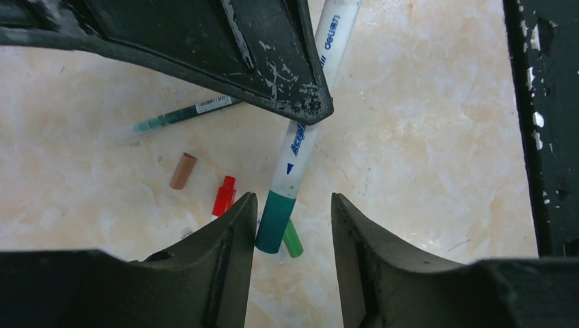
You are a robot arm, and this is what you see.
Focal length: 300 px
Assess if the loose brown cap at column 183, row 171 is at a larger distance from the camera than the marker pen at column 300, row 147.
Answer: Yes.
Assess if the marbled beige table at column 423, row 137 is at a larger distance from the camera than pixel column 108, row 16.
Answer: Yes.
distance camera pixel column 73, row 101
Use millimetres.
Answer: Somewhere near 256 mm.
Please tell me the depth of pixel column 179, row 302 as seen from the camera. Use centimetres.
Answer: Depth: 5.2 cm.
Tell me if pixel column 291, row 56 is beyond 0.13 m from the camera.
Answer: No.
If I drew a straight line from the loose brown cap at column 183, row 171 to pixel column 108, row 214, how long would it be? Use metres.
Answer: Straight line: 0.088 m.
